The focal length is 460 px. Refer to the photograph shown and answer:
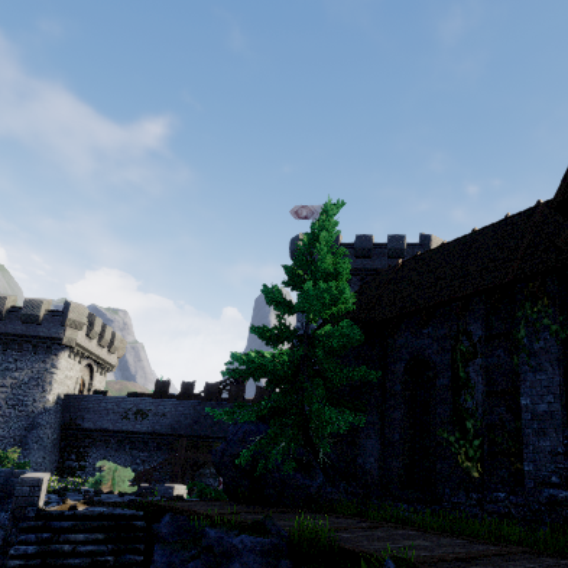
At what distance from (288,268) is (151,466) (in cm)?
2347

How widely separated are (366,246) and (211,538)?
99.4 feet

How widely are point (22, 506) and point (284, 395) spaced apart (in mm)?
6545

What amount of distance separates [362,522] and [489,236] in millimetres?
9421

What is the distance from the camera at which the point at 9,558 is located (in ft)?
29.5

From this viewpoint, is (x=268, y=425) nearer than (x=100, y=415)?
Yes

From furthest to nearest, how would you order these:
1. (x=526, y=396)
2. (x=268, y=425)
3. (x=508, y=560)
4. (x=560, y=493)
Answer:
(x=268, y=425) > (x=526, y=396) > (x=560, y=493) > (x=508, y=560)

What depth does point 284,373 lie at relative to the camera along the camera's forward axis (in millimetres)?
13831

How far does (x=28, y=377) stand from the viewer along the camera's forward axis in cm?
3694

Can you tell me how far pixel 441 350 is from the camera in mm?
12876

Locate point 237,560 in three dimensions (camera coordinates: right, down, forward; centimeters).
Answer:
(-60, 366, 589)

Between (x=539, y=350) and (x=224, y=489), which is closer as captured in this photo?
(x=539, y=350)

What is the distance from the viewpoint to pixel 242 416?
1190cm

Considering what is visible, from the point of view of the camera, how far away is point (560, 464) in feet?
28.8

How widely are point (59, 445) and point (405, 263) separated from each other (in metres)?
31.9

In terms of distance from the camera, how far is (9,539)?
9.17m

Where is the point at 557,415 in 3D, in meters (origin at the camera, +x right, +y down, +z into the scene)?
(6.01, 2.90, 9.18)

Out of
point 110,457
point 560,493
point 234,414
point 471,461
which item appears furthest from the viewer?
point 110,457

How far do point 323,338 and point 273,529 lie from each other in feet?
25.0

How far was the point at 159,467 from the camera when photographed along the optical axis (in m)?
33.4

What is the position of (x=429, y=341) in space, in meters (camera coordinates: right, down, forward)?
(4.42, 1.77, 13.37)

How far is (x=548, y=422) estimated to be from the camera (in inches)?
366

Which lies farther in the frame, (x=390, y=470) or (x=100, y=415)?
(x=100, y=415)
